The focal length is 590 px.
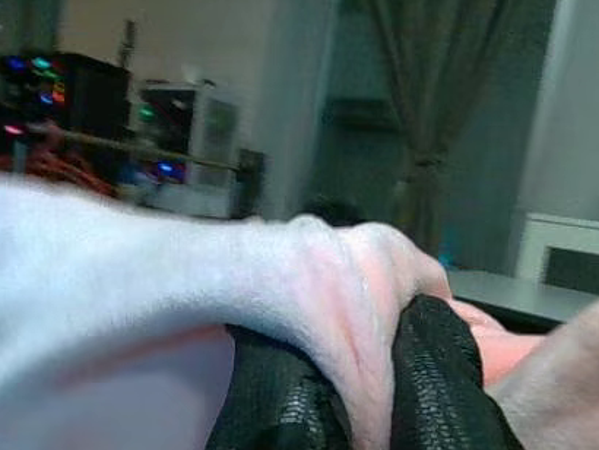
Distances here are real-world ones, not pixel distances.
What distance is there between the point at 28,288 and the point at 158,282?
0.043 metres

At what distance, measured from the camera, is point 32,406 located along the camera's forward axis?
0.353ft

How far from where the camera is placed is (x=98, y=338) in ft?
0.323

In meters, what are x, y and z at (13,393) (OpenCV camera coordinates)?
(-0.053, 0.031, 0.108)

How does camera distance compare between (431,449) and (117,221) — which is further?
(117,221)

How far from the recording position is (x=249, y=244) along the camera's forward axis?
8.5 cm

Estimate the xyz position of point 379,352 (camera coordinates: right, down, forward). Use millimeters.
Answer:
(9, 15, 69)

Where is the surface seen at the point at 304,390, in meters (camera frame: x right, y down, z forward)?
(0.001, 0.018, 0.062)

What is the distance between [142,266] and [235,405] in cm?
4.3

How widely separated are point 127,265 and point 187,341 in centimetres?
1.9

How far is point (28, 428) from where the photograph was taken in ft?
0.357

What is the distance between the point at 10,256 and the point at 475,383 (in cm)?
11.0

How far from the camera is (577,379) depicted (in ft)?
0.257

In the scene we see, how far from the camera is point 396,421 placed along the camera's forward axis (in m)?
0.063

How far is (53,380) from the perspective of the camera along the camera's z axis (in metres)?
0.105

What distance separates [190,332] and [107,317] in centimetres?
1.7

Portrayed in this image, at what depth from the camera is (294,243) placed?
80mm

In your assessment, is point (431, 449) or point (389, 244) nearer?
point (431, 449)

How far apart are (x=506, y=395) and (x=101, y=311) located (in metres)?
0.066

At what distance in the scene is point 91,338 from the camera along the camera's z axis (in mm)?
99

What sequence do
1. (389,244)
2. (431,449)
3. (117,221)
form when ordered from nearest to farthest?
(431,449)
(389,244)
(117,221)

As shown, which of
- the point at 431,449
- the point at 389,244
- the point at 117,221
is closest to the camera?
the point at 431,449

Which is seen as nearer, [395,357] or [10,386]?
[395,357]
